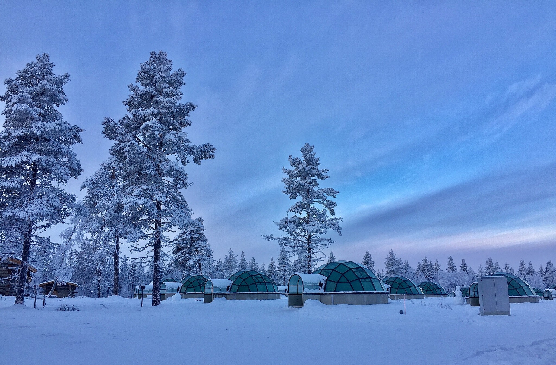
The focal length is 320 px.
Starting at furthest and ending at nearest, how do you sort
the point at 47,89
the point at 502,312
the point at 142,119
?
the point at 142,119, the point at 47,89, the point at 502,312

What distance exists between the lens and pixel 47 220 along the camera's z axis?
748 inches

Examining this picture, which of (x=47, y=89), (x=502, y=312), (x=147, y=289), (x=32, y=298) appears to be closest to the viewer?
(x=502, y=312)

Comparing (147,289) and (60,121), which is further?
(147,289)

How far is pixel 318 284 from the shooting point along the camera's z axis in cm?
2314

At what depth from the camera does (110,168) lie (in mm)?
24156

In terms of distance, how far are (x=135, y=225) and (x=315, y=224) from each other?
16.6m

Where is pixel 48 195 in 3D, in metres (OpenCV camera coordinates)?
(-13.69, 0.78, 18.94)

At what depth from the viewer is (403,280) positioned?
139ft

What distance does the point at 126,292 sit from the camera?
251ft

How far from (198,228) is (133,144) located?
86.8 ft

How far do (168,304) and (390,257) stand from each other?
62.2m

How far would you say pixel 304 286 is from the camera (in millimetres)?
22891

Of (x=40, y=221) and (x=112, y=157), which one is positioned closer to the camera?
(x=40, y=221)

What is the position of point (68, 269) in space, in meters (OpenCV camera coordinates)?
(-12.73, 5.28, 19.28)

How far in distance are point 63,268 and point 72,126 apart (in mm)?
8884

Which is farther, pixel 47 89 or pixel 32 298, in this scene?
pixel 32 298

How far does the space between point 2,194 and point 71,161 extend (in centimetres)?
401

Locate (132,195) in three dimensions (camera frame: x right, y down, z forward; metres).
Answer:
(-9.79, 0.84, 21.42)

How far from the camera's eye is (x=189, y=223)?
23.3 metres

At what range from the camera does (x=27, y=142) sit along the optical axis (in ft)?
66.2

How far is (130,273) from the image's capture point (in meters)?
75.2

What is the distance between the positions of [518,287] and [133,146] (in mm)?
35468
